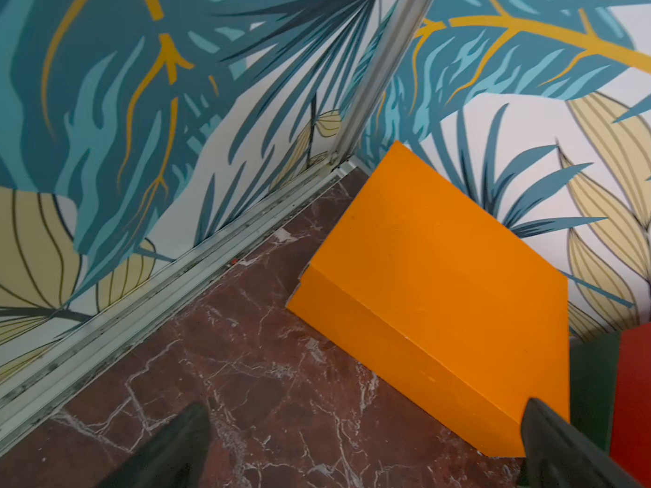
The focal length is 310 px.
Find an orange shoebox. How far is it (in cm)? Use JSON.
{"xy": [425, 290], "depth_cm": 35.7}
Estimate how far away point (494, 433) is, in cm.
35.8
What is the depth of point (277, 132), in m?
0.401
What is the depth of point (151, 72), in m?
0.203
